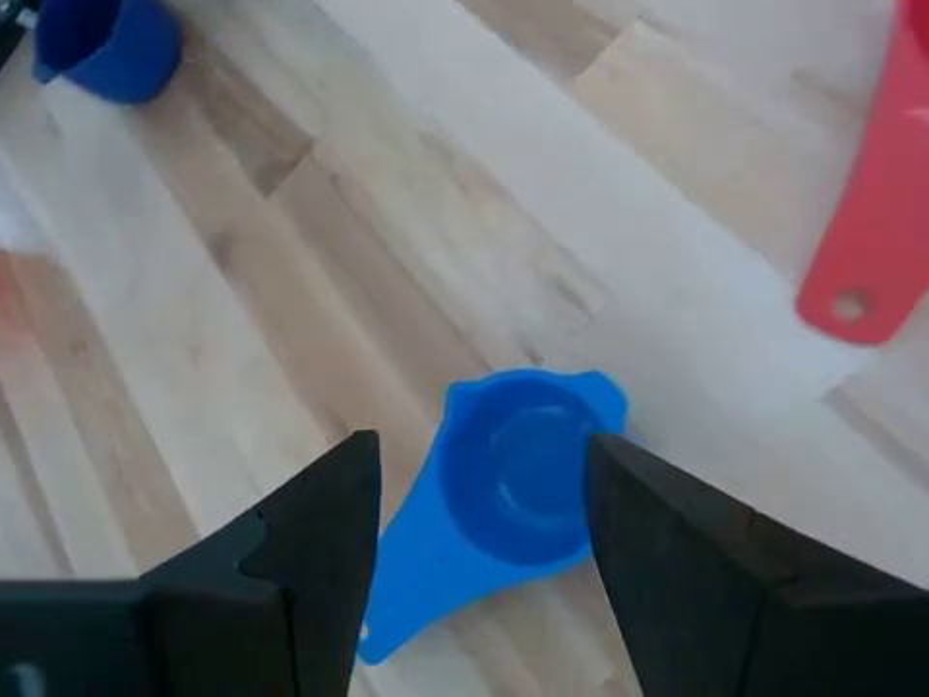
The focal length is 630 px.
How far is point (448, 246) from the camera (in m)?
0.269
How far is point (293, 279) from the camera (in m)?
0.305
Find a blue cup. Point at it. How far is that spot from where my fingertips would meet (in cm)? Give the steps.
Where the fingertips would meet: at (487, 463), depth ~ 10.9 cm
Blue cup: at (105, 39), depth ~ 36.8 cm
Forward = object depth - fingertip depth = 36.8 - 10.9 = 25.9 cm
Right of the fingertips ~ -20.1 cm
Down from the fingertips ~ -20.7 cm
Straight-line distance = sqrt(forward**2 + right**2 + down**2) = sqrt(25.9**2 + (-20.1)**2 + (-20.7)**2) = 38.8 cm
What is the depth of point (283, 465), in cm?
29.2
